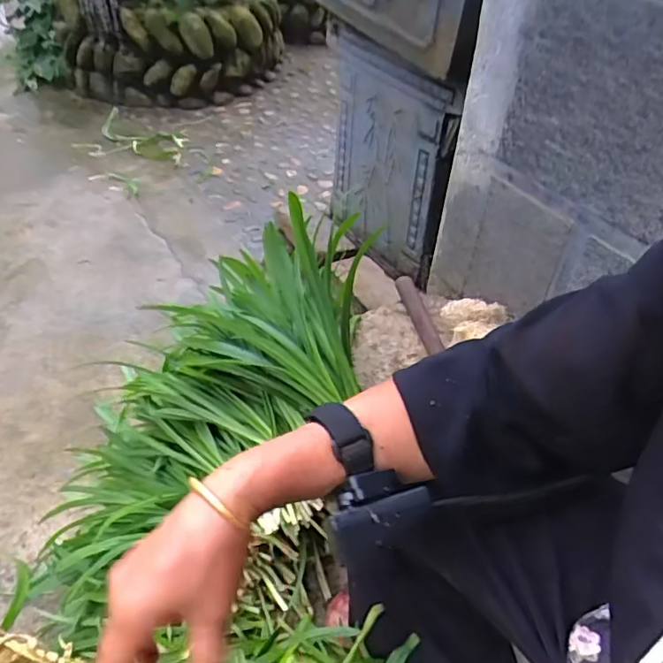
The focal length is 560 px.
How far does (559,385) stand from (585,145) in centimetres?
39.7

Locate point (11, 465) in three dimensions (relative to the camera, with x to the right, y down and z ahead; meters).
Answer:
(-0.557, 0.233, 0.981)

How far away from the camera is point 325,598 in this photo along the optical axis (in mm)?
754

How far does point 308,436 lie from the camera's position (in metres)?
0.38

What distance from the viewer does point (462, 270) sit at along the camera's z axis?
0.86 metres

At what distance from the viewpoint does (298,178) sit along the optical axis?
188.6cm

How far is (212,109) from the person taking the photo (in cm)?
227.9

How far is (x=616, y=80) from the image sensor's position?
57.1 centimetres

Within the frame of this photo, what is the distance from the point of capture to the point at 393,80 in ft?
3.53

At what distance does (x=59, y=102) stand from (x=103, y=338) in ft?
4.96

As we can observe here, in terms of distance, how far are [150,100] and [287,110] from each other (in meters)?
0.54

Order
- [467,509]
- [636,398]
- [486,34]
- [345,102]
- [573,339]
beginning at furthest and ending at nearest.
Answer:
[345,102]
[486,34]
[467,509]
[573,339]
[636,398]

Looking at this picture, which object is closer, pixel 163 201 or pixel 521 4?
pixel 521 4

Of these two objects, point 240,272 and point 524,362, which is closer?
point 524,362

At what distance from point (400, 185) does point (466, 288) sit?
1.271 feet

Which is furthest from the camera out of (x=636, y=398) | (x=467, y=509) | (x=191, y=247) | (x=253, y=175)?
(x=253, y=175)

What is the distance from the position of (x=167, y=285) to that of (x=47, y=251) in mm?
358

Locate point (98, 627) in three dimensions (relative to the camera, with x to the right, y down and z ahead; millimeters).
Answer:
(-281, 357, 681)

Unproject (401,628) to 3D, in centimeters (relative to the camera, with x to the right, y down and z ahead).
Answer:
(7.9, 33.5, 63.5)

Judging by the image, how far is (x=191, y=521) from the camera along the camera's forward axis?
13.06 inches

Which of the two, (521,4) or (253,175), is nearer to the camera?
(521,4)

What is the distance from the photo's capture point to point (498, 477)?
37.9cm

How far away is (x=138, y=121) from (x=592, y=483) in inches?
84.55
